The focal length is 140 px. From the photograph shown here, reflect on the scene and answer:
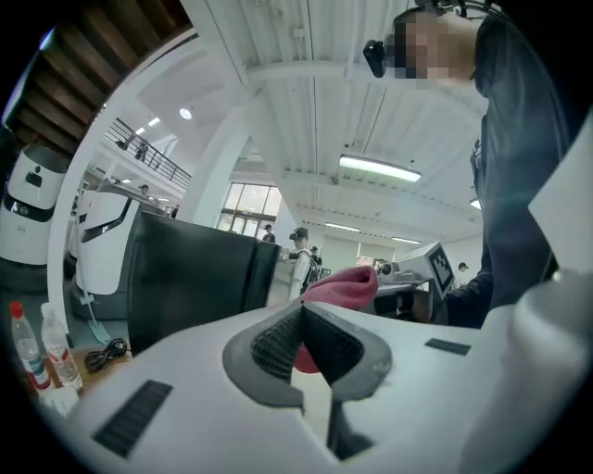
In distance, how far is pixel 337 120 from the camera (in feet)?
4.750

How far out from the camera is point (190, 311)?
19.6 cm

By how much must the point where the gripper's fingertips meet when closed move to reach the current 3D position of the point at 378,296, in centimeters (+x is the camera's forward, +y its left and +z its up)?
(3.5, -8.6, -2.2)

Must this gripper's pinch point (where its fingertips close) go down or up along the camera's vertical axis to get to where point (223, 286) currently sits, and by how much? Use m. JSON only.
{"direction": "down", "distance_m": 0.032}

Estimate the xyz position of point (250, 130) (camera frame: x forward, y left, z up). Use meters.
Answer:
(1.301, 0.545, 1.150)

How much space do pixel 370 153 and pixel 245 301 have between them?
7.800 ft

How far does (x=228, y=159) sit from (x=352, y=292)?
1.438 m

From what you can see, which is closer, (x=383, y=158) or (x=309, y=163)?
(x=383, y=158)

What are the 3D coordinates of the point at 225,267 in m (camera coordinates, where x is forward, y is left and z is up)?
(0.204, 0.118, -0.054)

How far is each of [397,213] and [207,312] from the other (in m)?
4.256

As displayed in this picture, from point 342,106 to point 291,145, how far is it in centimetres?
104.9

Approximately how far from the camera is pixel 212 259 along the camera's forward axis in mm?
207

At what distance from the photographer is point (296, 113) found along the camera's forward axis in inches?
57.75

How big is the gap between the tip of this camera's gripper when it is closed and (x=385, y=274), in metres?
0.151

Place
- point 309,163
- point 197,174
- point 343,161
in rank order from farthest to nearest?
point 309,163
point 343,161
point 197,174

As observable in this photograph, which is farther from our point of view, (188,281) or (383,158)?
(383,158)

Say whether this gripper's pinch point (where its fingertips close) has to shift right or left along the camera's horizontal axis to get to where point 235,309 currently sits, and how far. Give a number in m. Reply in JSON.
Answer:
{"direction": "left", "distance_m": 0.109}

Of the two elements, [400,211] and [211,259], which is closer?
[211,259]

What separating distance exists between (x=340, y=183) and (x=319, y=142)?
0.947m

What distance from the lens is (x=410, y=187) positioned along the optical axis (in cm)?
222.0

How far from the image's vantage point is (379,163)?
157.2cm

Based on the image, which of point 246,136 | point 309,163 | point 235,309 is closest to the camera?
point 235,309

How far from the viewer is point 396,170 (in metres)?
1.580

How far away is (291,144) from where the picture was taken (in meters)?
2.064

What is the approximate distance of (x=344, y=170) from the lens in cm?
239.4

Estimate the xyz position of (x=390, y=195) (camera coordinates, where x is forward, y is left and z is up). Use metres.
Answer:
(2.440, -1.795, 0.744)

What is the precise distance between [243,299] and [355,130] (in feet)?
6.970
